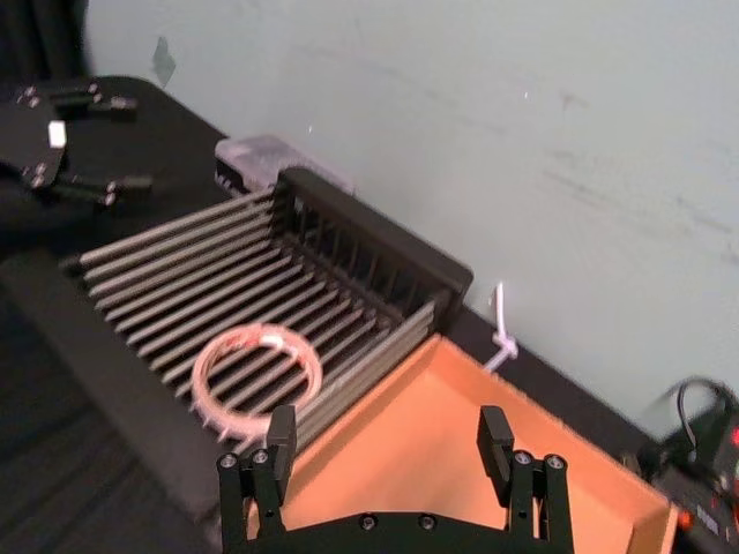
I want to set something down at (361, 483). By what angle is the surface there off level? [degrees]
2°
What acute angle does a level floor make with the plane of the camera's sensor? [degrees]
50°
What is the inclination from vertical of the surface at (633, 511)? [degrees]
4°
